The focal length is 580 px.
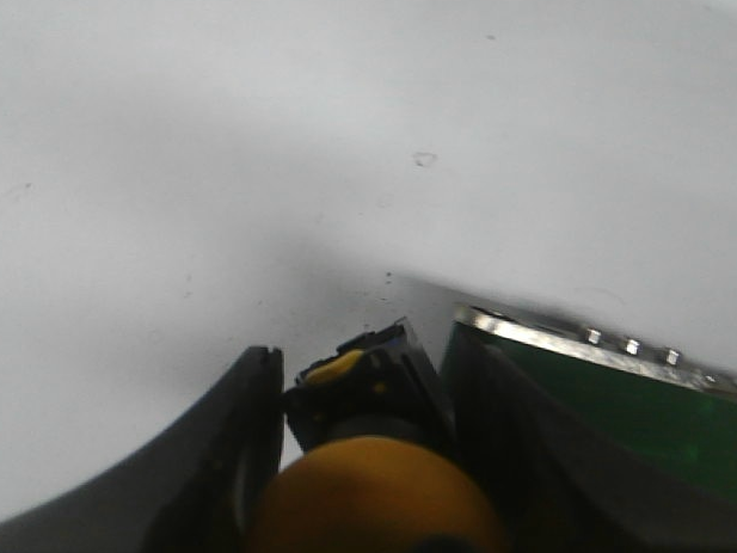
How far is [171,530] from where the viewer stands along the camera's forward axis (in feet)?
0.219

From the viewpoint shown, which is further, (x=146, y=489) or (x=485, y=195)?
(x=485, y=195)

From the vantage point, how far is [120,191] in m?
0.222

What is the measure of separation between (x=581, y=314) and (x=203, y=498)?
21.2 cm

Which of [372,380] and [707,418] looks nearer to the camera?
[372,380]

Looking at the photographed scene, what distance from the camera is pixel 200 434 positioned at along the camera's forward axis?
8.6 cm

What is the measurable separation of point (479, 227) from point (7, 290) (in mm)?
184

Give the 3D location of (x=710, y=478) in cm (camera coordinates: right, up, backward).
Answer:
(10.9, -6.4, -19.1)

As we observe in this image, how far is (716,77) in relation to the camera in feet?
0.821

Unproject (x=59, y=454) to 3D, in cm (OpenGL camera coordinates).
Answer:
(-12.0, -6.9, -23.1)

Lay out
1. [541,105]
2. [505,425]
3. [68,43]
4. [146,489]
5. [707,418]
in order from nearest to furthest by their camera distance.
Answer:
[146,489] → [505,425] → [707,418] → [68,43] → [541,105]

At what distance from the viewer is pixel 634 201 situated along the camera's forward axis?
252 millimetres

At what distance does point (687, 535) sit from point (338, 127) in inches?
7.64

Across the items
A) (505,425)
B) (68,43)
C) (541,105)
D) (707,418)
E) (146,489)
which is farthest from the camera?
(541,105)

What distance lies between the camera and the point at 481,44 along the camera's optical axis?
9.21 inches

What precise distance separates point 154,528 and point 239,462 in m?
0.029

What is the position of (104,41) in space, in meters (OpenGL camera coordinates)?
(-0.098, 0.087, -0.215)

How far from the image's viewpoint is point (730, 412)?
0.189 meters

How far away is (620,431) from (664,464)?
1.9cm

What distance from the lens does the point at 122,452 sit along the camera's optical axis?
23.4 centimetres

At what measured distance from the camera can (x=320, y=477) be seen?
0.092 metres
